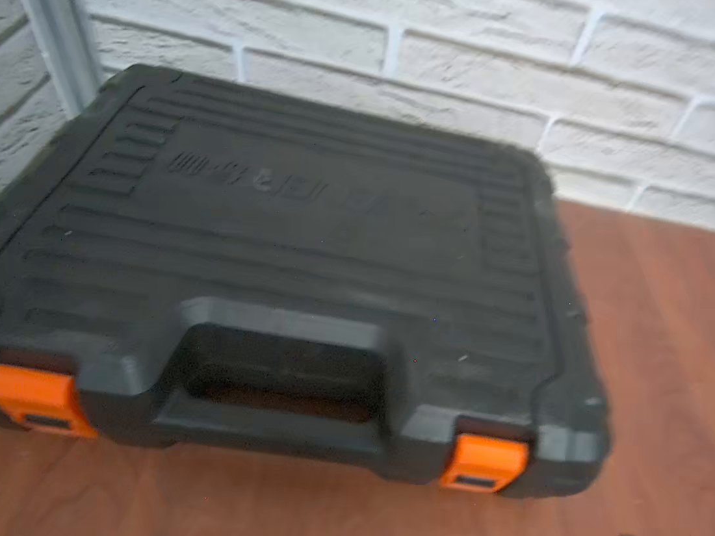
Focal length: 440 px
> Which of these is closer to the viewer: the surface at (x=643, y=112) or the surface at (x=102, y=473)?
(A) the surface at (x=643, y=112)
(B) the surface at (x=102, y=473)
(B) the surface at (x=102, y=473)
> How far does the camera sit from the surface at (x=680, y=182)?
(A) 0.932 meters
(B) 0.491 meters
(B) 0.491 meters
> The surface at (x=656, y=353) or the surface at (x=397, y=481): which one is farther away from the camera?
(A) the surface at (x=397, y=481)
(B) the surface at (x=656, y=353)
(B) the surface at (x=656, y=353)
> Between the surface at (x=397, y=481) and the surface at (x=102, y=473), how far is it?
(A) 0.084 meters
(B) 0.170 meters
(B) 0.170 meters
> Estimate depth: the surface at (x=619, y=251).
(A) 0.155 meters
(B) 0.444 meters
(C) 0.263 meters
(B) 0.444 meters
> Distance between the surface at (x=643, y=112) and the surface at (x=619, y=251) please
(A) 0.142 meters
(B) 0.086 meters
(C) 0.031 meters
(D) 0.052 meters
(A) 0.142 meters
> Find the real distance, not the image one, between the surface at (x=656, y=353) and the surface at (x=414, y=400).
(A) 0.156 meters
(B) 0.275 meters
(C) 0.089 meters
(B) 0.275 meters
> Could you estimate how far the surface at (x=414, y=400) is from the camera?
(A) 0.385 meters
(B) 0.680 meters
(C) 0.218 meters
(C) 0.218 meters
